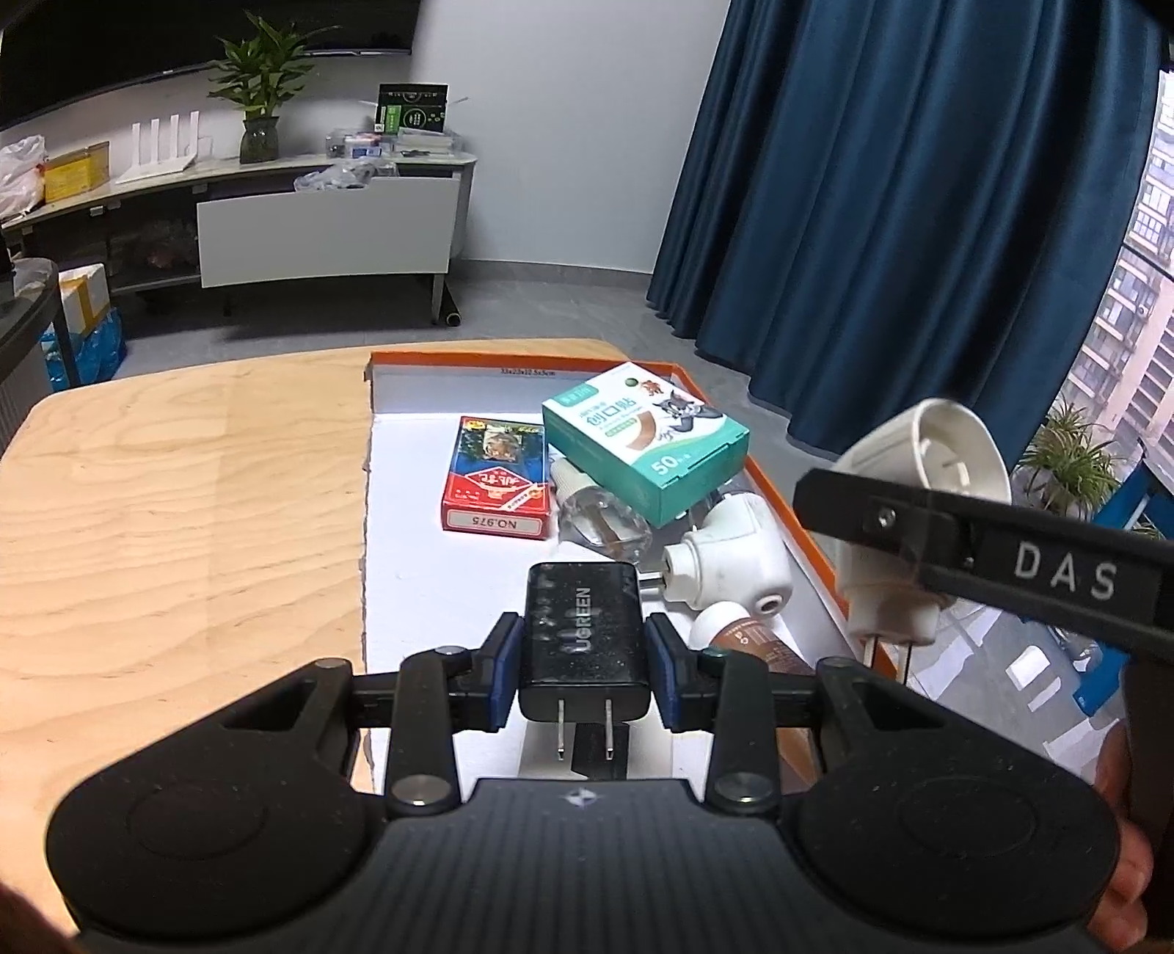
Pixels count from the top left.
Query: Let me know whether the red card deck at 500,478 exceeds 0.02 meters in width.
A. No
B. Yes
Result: B.
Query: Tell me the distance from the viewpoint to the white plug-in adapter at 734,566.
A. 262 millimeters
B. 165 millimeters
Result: A.
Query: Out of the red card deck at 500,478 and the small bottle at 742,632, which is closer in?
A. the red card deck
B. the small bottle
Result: B.
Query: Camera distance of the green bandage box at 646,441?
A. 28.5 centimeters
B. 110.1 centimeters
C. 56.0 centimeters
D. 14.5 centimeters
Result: A.
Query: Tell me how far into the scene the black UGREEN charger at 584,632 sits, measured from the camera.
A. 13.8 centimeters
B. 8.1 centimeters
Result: A.
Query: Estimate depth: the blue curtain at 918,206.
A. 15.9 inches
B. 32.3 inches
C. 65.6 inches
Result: B.
